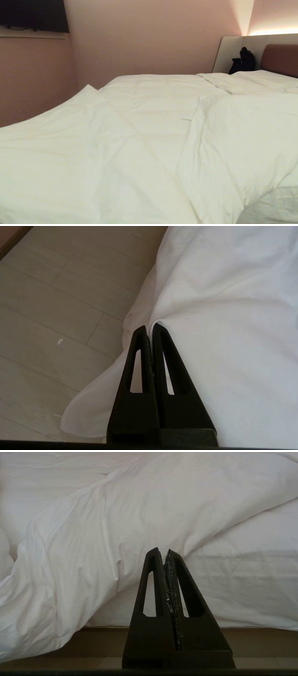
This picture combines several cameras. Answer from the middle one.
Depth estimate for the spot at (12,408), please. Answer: About 0.723 m.
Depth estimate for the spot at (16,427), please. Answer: About 0.708 m.
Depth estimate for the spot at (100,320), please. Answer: About 0.966 m.
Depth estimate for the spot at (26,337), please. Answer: About 0.826 m.
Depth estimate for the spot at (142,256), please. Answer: About 1.201 m.
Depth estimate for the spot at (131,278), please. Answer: About 1.116 m.
